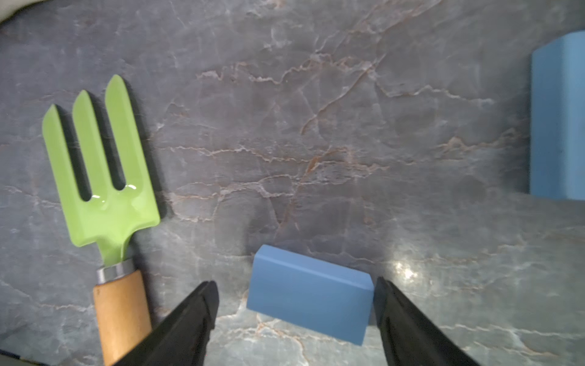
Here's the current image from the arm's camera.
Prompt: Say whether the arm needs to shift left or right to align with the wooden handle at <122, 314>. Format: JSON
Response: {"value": "left"}

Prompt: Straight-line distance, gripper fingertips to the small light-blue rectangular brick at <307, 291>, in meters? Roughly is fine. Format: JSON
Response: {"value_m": 0.01}

